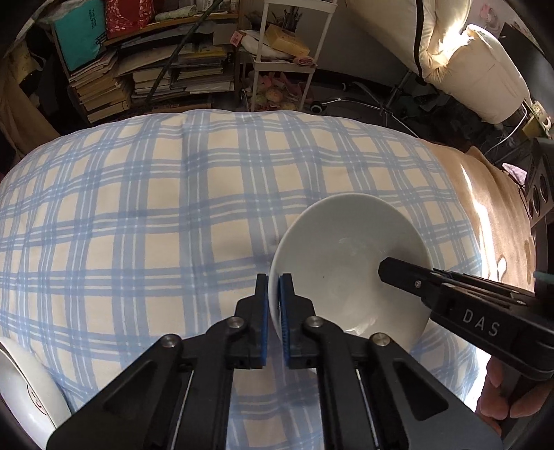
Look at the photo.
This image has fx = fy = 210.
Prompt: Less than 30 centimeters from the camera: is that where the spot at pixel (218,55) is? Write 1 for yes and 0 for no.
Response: 0

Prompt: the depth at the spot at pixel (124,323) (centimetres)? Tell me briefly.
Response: About 11.4 centimeters.

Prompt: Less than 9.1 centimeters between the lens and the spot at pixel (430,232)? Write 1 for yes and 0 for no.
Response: 0

